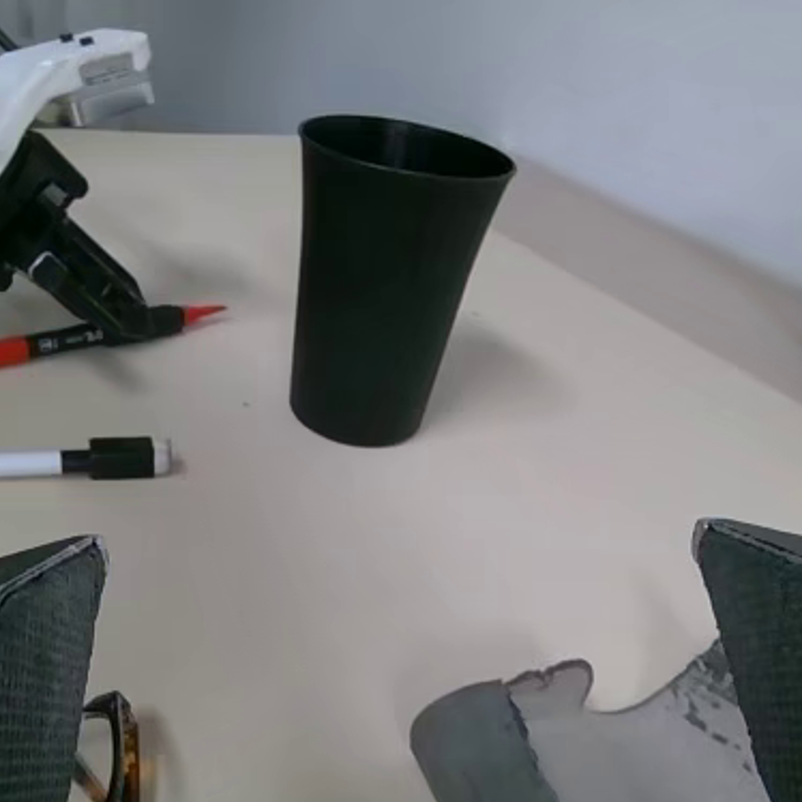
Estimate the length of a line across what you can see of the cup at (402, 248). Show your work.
Physical size ≈ 13.0 cm
Edges: (396, 444), (407, 122)
Size in the image = √((407 - 396)² + (444 - 122)²) = 322 px
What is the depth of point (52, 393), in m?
0.35
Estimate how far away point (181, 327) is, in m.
0.41
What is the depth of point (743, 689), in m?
0.09
